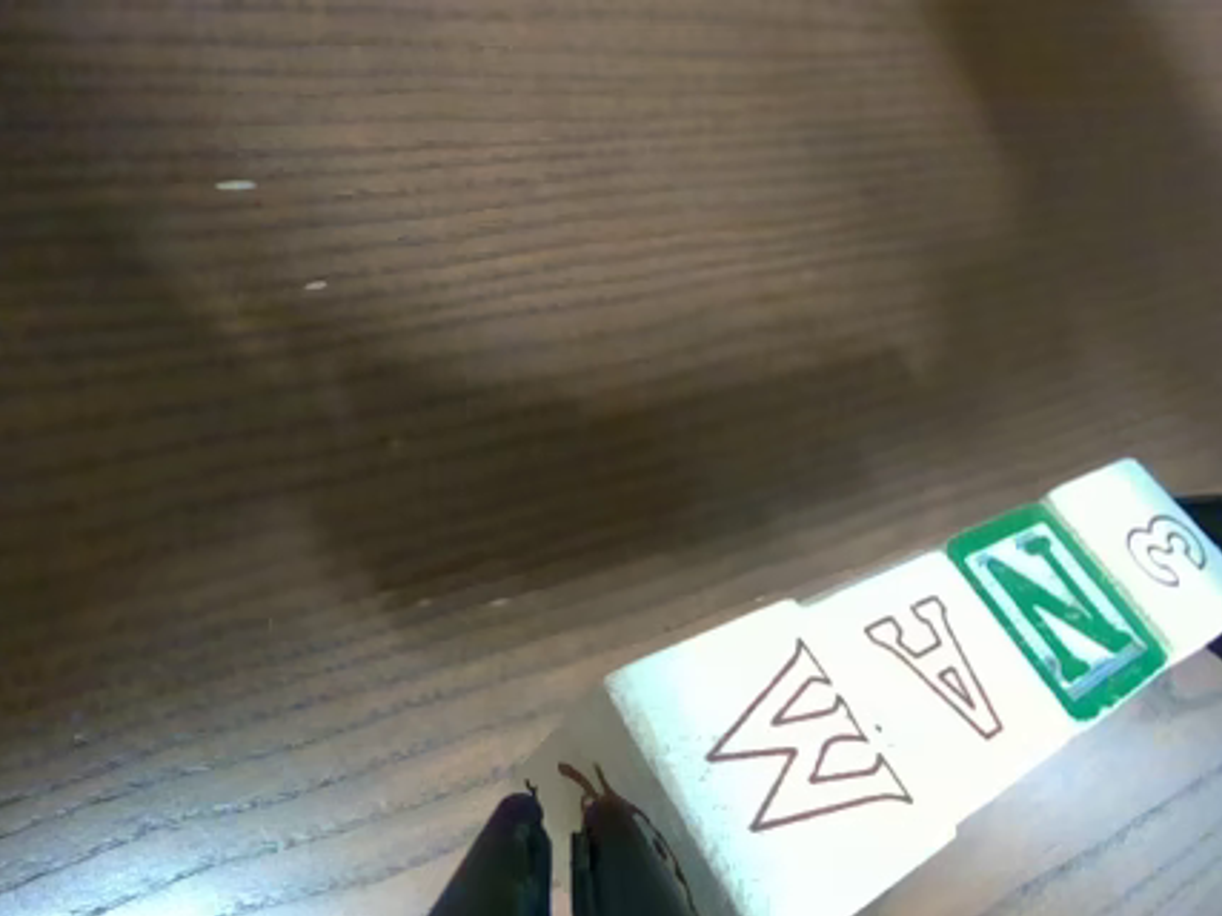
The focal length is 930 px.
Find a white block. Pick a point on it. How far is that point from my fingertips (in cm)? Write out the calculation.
Where the fingertips would meet: pixel (554, 846), depth: about 9.5 cm
White block: pixel (1191, 591), depth: about 13.4 cm
Forward = object depth - fingertip depth = 13.4 - 9.5 = 3.9 cm
Right of the fingertips: about 9.3 cm
Down from the fingertips: about -2.3 cm
Straight-line distance = sqrt(forward^2 + right^2 + down^2) = sqrt(3.9^2 + 9.3^2 + (-2.3)^2) = 10.3 cm
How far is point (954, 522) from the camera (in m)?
0.224
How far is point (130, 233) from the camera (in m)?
0.127
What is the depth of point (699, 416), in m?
0.182
